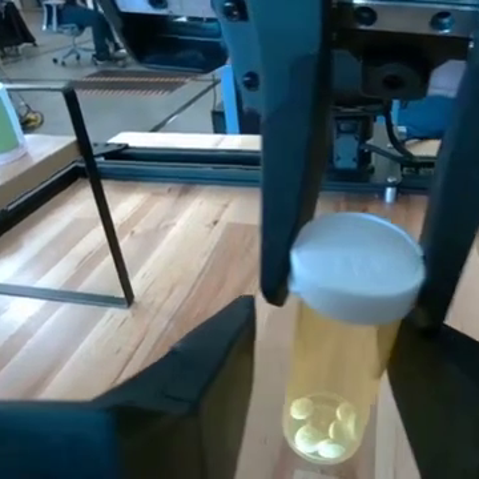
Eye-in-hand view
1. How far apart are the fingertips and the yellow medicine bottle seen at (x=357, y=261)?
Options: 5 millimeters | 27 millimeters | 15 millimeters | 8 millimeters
27 millimeters
